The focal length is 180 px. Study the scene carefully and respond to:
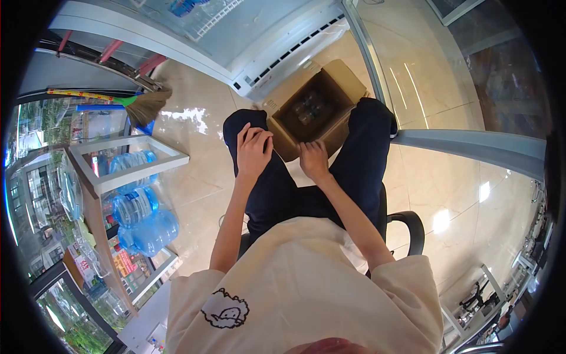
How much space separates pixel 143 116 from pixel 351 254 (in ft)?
4.87

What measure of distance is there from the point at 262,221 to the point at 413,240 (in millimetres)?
457

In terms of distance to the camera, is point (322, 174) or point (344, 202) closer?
point (344, 202)

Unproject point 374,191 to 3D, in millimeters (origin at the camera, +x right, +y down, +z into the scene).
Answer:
(255, 40, 448)

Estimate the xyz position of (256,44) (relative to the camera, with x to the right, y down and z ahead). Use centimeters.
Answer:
(-9.4, -48.5, 52.9)

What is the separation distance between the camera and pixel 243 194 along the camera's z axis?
1.470ft

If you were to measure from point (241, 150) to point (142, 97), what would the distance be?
1.06 m

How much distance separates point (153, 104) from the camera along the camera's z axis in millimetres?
961

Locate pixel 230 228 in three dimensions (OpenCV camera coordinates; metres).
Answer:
(-0.124, 0.124, 0.412)

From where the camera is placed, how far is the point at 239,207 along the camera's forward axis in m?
0.43

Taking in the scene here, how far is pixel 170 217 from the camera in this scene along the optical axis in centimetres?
115.4

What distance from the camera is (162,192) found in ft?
3.83

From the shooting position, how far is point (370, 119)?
402 mm

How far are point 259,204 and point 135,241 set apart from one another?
101.6cm

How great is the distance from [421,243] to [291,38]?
80.9 centimetres

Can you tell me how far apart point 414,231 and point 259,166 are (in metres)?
0.48

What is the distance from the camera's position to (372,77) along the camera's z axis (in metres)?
0.49

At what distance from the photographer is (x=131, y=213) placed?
880mm

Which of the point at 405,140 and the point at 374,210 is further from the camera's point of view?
the point at 374,210

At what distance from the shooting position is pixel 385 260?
12.06 inches
